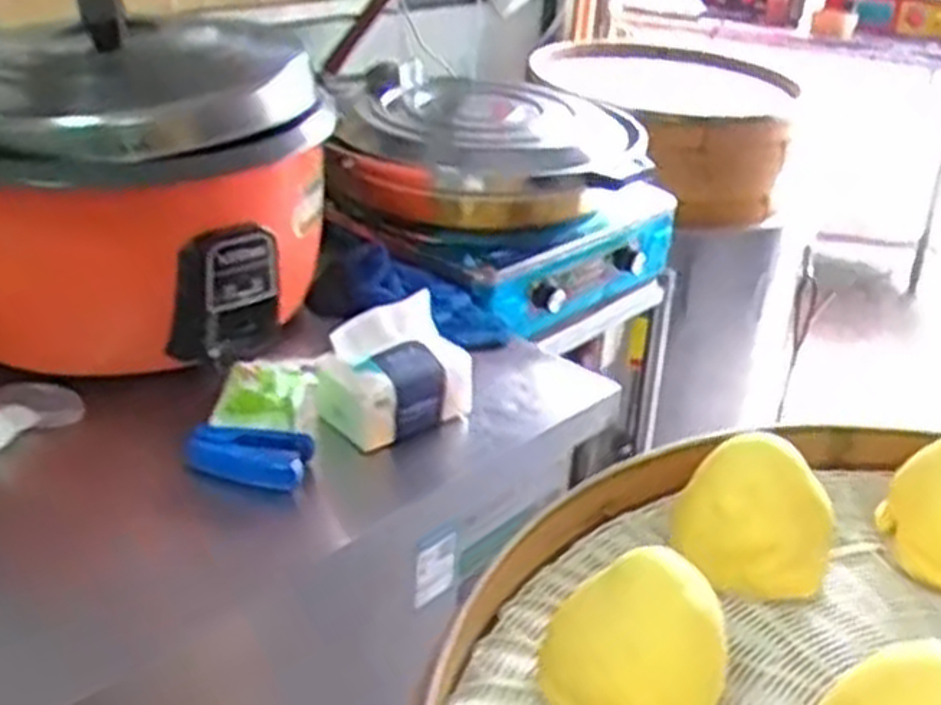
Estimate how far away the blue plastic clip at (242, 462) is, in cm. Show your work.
Edge pixels: (185, 444), (310, 460)
True span ≈ 11.0 cm
Apparent span = √((310 - 185)² + (460 - 444)²) = 126 px
Focal length ≈ 1060 px
Distance from the camera = focal length · true span / apparent span = 1060 · 11.0 / 126 = 92.5 cm
